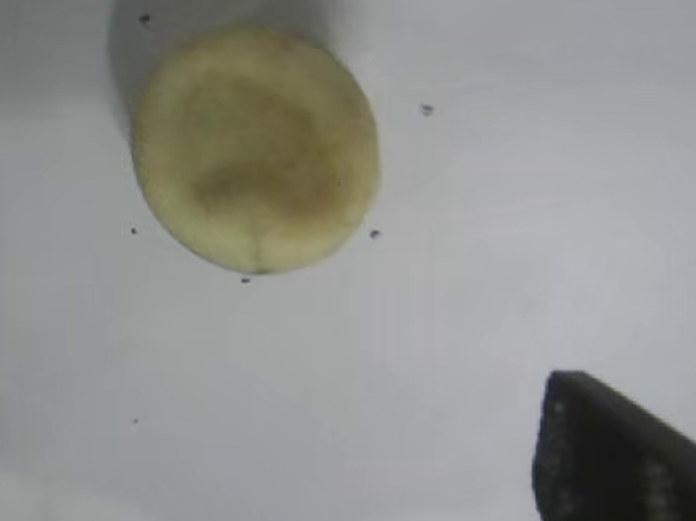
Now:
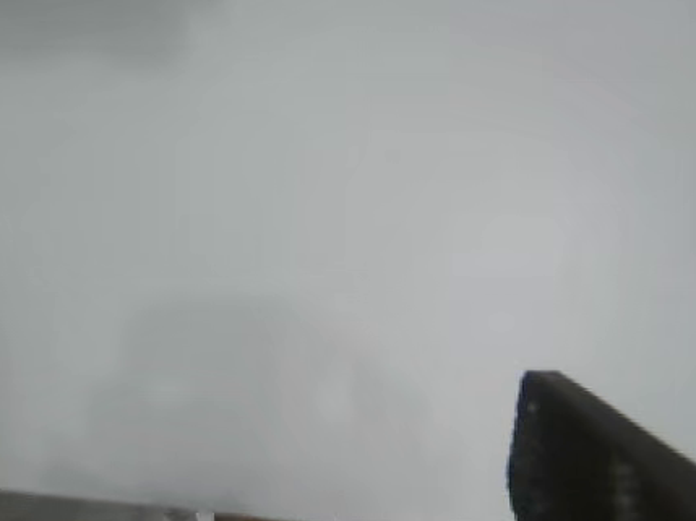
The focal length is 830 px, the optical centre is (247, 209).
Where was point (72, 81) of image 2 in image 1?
[85, 507]
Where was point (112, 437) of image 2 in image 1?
out of view
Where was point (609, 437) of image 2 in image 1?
on the gripper
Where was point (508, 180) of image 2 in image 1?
out of view
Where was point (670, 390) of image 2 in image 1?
out of view
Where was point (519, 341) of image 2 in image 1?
out of view
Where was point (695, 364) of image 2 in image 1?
out of view
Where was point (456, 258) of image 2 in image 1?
out of view
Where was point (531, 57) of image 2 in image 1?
out of view
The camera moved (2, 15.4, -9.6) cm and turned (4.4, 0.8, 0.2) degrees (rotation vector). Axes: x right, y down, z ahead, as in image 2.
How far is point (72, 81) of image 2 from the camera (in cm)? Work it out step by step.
Match in image 1: (85, 507)
Lens distortion: small
Without the rotation = (85, 507) rotated by (-4.4, -0.8, -0.2) degrees = (69, 583)
Disparity in y = 583 - 81 = 502 px
Pixels from centre = 583 - 209 = 374 px
Depth = (focal length × move down - pixels from centre × move ahead) / disparity = (830 × 15.4 - 374 × (-9.6)) / 502 = (12782 - (-3590.4)) / 502 = 16372.4 / 502 = 32.6 cm
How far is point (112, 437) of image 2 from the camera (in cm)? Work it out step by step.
Match in image 1: out of view, so can't triangulate
Estimated depth ≈ 34.6 cm
